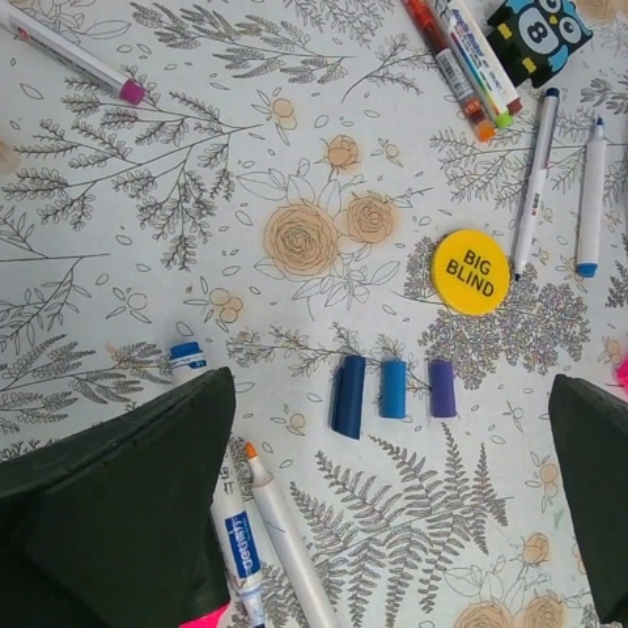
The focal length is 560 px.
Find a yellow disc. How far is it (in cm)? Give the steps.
Position in the image: (471, 275)
Opposite edges: (440, 243), (501, 303)
Size in pixels = √((501 − 440)² + (303 − 243)²) = 86 px
True size ≈ 5.0 cm
Depth = focal length × true size ÷ size in pixels = 560 × 5.0 ÷ 86 = 32.6 cm
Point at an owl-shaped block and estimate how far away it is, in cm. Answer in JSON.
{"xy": [537, 35], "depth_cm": 35.0}
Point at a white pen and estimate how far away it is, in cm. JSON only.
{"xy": [548, 111], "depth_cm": 35.7}
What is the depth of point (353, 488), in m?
0.289
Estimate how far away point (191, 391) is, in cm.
12.4
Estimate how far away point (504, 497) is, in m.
0.322
